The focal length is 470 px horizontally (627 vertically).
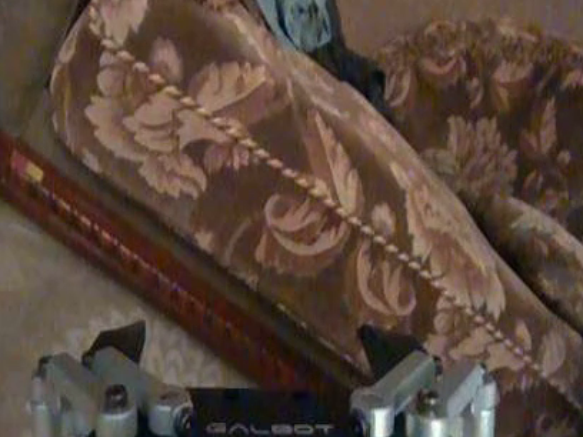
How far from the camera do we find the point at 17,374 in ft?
2.257

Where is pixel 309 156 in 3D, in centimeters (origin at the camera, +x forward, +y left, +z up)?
(70.5, -2.4, 7.1)

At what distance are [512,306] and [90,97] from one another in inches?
29.80

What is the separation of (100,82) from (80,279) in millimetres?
381

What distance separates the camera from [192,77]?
2.074 feet

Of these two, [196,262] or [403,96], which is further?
[403,96]

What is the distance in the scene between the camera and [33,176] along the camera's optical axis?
72.8 centimetres

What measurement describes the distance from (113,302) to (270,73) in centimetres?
46.7

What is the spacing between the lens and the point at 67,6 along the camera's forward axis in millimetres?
622

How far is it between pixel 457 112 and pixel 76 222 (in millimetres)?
1017

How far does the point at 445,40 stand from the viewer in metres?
1.295

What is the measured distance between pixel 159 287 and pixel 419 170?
614 millimetres

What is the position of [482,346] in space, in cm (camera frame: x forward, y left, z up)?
(83.8, -31.7, -15.9)

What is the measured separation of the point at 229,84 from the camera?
65.7 centimetres

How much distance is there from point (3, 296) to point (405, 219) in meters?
0.678

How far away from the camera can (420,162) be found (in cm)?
121.3

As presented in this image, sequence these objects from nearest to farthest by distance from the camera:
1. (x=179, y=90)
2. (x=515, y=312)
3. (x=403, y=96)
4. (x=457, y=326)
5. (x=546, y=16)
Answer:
(x=179, y=90), (x=457, y=326), (x=515, y=312), (x=403, y=96), (x=546, y=16)

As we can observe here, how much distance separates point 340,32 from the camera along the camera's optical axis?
1.334 meters

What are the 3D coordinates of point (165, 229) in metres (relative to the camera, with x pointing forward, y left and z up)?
(0.794, 0.223, -0.013)

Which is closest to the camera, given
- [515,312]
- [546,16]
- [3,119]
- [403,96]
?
[3,119]

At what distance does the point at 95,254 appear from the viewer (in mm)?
802

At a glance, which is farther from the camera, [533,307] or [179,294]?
[533,307]

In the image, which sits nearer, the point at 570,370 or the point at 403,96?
the point at 570,370
